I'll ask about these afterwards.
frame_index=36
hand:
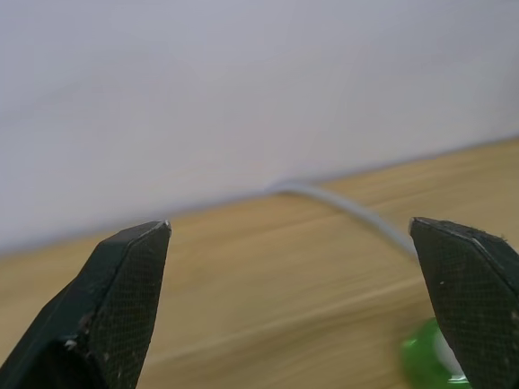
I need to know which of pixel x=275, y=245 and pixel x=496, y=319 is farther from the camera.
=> Probably pixel x=275, y=245.
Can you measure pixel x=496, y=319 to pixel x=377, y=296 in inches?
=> 6.1 inches
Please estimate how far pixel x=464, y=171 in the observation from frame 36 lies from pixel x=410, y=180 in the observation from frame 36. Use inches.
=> Best guess: 1.8 inches.
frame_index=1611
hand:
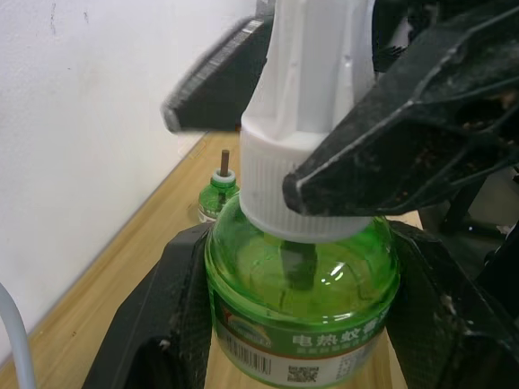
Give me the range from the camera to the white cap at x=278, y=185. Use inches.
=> Roughly 2.4 inches from the viewpoint.
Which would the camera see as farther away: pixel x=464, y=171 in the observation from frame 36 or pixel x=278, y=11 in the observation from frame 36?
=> Pixel x=464, y=171 in the observation from frame 36, it's more distant.
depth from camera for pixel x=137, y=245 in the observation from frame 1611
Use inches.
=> Somewhere near 12.9 inches.
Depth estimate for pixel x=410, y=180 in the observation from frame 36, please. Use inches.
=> I'd estimate 10.7 inches.
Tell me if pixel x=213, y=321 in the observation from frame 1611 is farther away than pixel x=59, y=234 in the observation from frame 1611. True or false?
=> false
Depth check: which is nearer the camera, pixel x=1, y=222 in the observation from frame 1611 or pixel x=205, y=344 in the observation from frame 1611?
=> Pixel x=205, y=344 in the observation from frame 1611, it seems.
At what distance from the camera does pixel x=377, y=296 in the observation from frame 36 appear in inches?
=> Maybe 8.4 inches.
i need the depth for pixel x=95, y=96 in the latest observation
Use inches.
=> It's about 9.9 inches away.
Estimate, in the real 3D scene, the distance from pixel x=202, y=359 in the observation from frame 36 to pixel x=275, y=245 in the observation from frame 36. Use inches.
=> About 3.3 inches apart.
